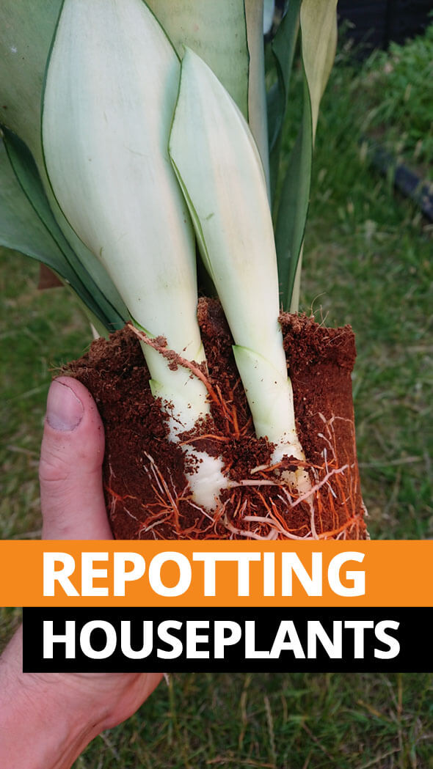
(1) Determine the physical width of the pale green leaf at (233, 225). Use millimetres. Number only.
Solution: 28
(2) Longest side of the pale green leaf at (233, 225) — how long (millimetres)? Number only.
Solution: 145
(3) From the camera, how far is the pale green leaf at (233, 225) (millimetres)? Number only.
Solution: 336
